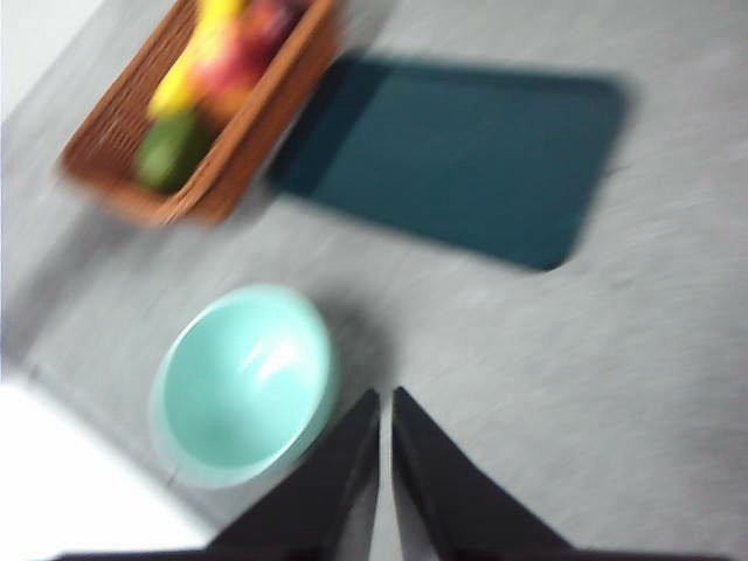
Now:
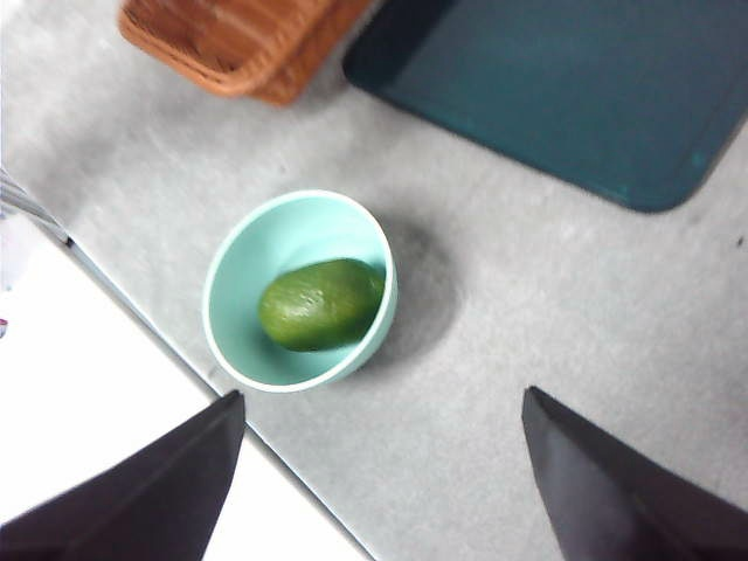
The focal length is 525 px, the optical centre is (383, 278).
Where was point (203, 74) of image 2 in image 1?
[143, 200]
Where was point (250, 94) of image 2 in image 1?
[186, 212]
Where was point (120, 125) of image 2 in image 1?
[73, 254]
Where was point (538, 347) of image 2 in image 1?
[469, 405]
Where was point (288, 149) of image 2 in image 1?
[229, 255]
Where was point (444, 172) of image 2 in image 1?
[369, 257]
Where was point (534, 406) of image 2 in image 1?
on the gripper
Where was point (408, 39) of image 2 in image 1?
[325, 147]
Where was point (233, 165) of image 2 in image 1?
[179, 276]
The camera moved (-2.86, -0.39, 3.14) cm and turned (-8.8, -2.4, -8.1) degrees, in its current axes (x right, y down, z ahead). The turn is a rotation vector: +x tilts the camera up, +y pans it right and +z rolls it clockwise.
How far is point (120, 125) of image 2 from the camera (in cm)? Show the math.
In image 1: (73, 254)
Lens distortion: small
With the camera's turn undone = (73, 254) rotated by (8.8, 2.4, 8.1) degrees = (107, 131)
Parallax in x = 107 - 120 = -13 px
Pixels from centre = 107 - 383 = -276 px
Depth = (focal length * move right - pixels from centre * move ahead) / parallax = (525 * (-2.86) - (-276) * 3.14) / (-13) = (-1501.5 - (-866.64)) / (-13) = -634.86 / (-13) = 48.8 cm
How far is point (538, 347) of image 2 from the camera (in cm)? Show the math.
In image 1: (469, 405)
Lens distortion: small
With the camera's turn undone = (469, 405) rotated by (8.8, 2.4, 8.1) degrees = (476, 335)
Parallax in x = 476 - 538 = -62 px
Pixels from centre = 476 - 383 = 93 px
Depth = (focal length * move right - pixels from centre * move ahead) / parallax = (525 * (-2.86) - 93 * 3.14) / (-62) = (-1501.5 - 292.02) / (-62) = -1793.52 / (-62) = 28.9 cm
